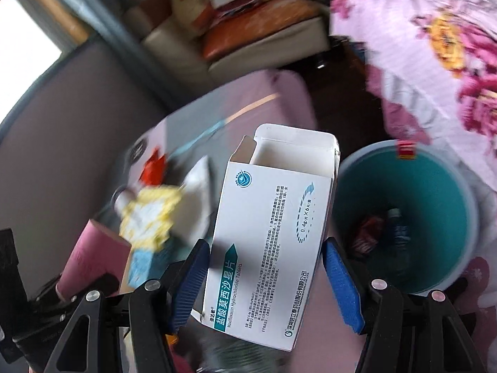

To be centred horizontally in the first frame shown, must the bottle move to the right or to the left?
Left
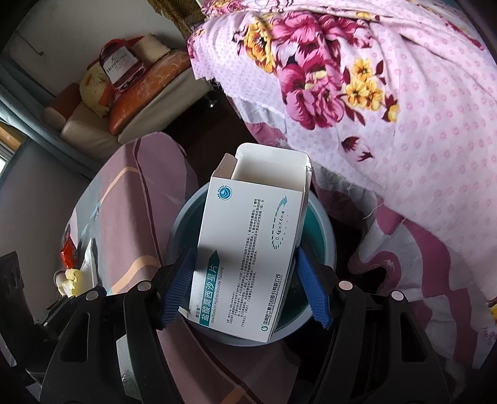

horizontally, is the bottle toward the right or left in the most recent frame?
Left
